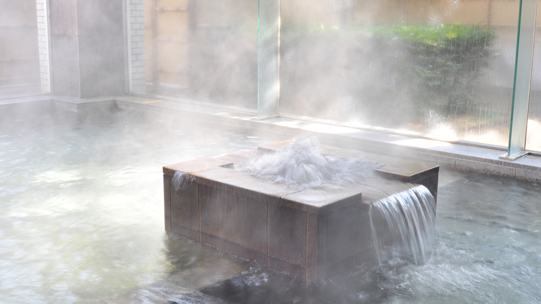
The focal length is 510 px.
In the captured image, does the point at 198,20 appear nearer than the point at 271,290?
No

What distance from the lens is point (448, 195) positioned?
474 centimetres

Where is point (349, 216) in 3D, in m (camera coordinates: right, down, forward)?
(0.48, 0.39, 3.07)

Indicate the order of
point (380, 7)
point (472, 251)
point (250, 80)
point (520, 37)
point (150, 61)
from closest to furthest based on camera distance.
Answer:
1. point (472, 251)
2. point (520, 37)
3. point (380, 7)
4. point (250, 80)
5. point (150, 61)

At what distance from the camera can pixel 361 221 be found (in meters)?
3.19

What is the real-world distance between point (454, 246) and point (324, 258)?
112 cm

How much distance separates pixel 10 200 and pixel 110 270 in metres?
1.88

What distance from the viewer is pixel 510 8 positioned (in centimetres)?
565

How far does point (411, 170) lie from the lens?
3.63 metres

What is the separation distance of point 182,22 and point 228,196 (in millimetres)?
6817

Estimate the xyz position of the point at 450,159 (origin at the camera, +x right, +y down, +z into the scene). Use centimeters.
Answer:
(201, 8, 566)

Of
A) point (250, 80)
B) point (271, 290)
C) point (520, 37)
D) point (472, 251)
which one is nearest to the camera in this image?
point (271, 290)

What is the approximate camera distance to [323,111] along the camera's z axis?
7777 mm

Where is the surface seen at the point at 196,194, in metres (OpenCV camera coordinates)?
(-0.51, 0.30, 3.50)

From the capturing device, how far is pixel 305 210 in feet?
9.55

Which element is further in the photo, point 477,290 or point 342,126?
point 342,126

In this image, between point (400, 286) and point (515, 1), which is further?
point (515, 1)

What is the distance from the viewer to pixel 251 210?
3188mm

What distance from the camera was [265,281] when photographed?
9.86 ft

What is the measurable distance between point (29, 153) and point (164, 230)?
3.26 metres

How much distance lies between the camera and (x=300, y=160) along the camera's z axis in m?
3.54

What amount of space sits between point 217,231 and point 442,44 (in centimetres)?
417

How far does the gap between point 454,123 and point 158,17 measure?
6186 millimetres
